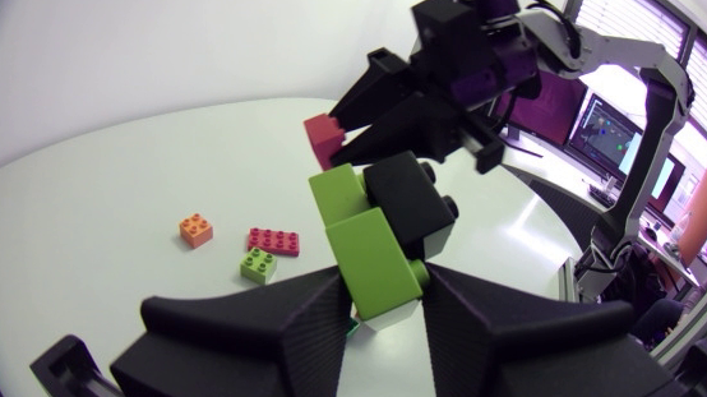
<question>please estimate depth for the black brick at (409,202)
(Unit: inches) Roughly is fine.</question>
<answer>4</answer>
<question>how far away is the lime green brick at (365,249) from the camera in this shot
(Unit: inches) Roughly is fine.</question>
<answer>4</answer>
